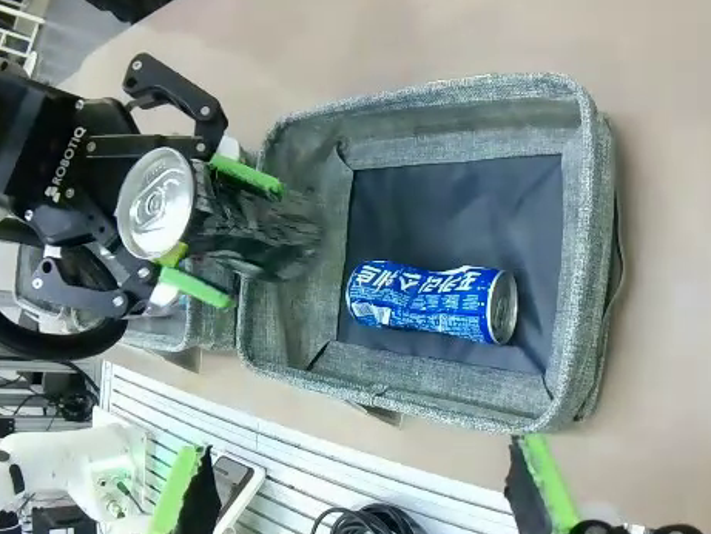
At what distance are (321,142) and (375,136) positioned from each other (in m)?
0.051

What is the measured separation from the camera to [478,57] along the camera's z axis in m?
0.451

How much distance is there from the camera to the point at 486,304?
36.4 cm

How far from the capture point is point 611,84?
37.4cm

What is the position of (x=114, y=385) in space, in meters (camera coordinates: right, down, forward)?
(-0.499, 0.241, 1.059)

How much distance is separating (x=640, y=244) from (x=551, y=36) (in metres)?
0.186

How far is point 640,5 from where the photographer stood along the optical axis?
360 mm

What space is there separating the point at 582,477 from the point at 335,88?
430 mm

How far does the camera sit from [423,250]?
1.503 ft

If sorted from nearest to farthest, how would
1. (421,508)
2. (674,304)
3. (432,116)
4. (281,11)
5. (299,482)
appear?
1. (674,304)
2. (432,116)
3. (421,508)
4. (281,11)
5. (299,482)

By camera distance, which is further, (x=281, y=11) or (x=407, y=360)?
(x=281, y=11)

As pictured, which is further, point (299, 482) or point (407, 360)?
point (299, 482)

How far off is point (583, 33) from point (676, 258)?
19.2cm

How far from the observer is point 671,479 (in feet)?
1.021

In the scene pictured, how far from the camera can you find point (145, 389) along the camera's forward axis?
97.4 centimetres

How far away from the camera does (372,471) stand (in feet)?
2.061

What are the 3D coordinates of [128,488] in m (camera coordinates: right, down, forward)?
(-0.430, 0.415, 0.931)
